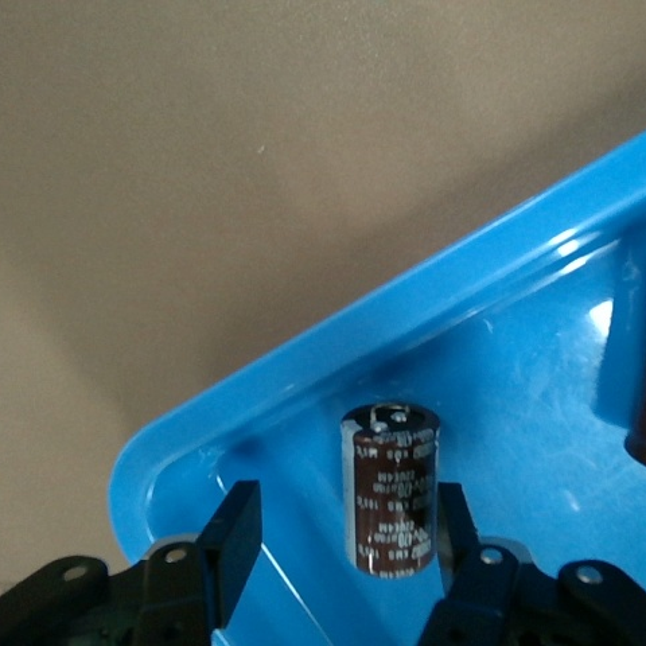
Could you tell me how long the upright brown capacitor is in the real world?
Options: 0.5 inches | 1.1 inches | 2.0 inches | 3.9 inches
-> 2.0 inches
How wide must the gripper open to fit around the upright brown capacitor? I need it in inches.
-> 1.1 inches.
